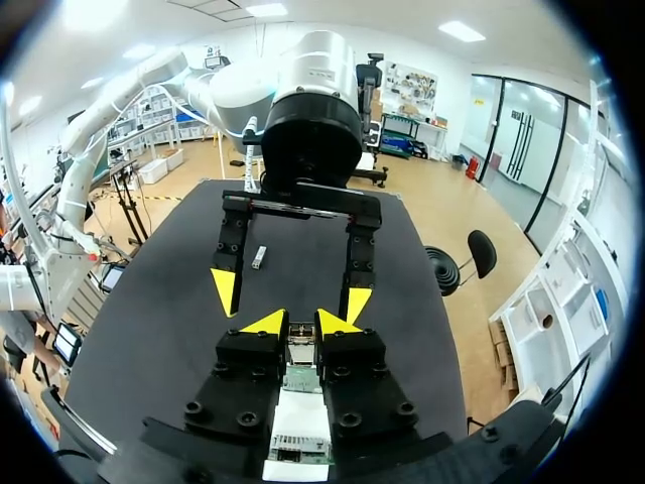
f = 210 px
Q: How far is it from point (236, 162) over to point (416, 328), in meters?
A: About 2.902 m apart.
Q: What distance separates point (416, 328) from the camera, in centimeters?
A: Estimated at 30.2 cm.
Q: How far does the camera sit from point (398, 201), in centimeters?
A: Approximately 62.6 cm.
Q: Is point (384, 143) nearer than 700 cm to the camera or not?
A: Yes
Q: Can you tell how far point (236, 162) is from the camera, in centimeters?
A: Point (236, 162) sits about 268.9 cm away.
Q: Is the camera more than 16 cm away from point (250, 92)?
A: Yes
